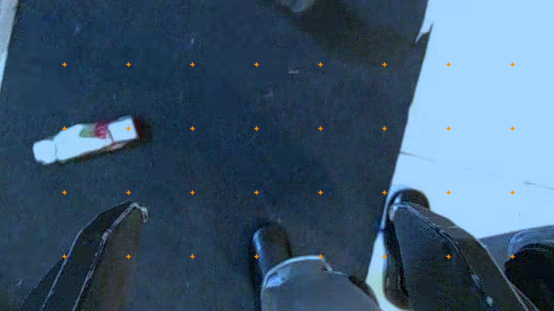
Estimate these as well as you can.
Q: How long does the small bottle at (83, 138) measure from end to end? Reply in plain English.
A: Measured end to end, the small bottle at (83, 138) is approximately 162 millimeters.
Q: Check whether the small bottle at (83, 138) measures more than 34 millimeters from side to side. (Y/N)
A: Y
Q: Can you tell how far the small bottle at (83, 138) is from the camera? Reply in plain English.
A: The distance between the camera and the small bottle at (83, 138) comes out to 617 millimeters.
